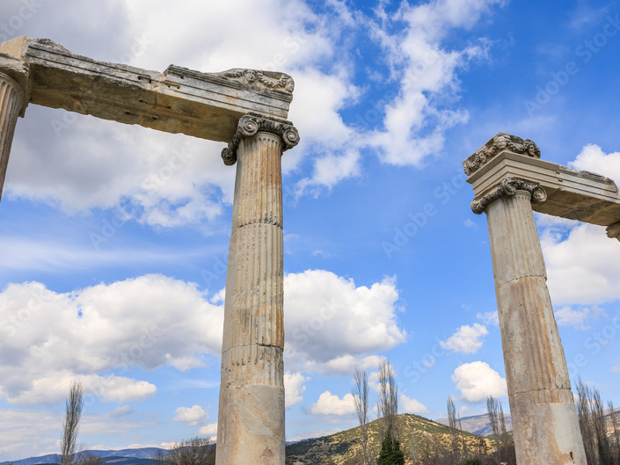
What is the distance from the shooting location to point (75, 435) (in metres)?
51.3

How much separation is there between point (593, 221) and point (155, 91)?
11.7 metres

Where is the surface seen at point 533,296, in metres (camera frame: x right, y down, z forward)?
(4.45, 1.28, 9.66)

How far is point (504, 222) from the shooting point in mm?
10668

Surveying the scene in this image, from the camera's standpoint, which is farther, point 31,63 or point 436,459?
point 436,459

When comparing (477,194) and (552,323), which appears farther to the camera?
(477,194)

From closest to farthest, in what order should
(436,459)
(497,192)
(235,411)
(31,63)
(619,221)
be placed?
(235,411) < (31,63) < (497,192) < (619,221) < (436,459)

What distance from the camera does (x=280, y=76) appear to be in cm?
992

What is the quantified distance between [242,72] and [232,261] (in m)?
3.74

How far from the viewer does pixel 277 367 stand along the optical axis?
773cm

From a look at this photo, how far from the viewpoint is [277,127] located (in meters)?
9.36

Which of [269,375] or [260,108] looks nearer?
[269,375]

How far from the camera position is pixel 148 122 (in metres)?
9.93

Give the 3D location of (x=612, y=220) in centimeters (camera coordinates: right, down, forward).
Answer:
(834, -34, 1327)

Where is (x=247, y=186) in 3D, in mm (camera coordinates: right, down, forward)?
(-1111, -820, 8940)

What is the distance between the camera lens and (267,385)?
7500 millimetres

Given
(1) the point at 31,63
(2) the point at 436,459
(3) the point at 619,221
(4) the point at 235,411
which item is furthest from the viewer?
(2) the point at 436,459

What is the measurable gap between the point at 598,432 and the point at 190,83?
200ft

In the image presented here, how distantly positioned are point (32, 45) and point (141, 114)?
79.9 inches

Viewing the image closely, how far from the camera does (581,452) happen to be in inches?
341

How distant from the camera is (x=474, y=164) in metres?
11.7

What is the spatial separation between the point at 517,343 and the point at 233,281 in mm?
5747

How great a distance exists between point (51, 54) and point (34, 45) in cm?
30
